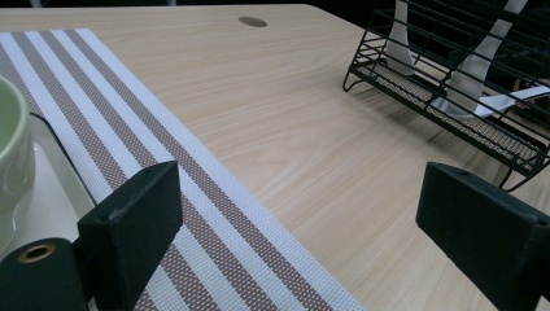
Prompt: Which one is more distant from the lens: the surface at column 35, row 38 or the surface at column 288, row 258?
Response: the surface at column 35, row 38

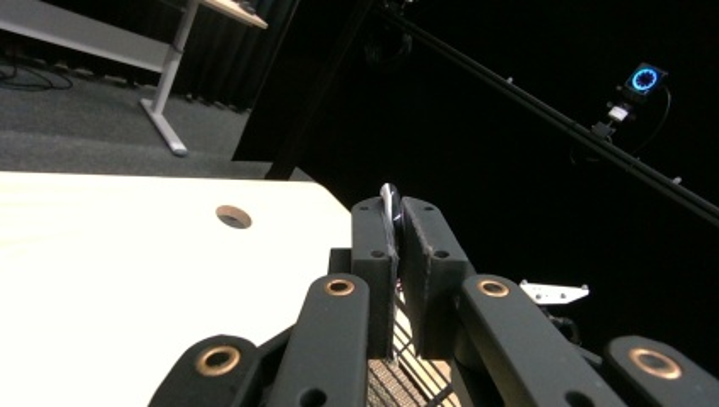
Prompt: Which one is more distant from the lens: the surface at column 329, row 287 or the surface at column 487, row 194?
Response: the surface at column 487, row 194

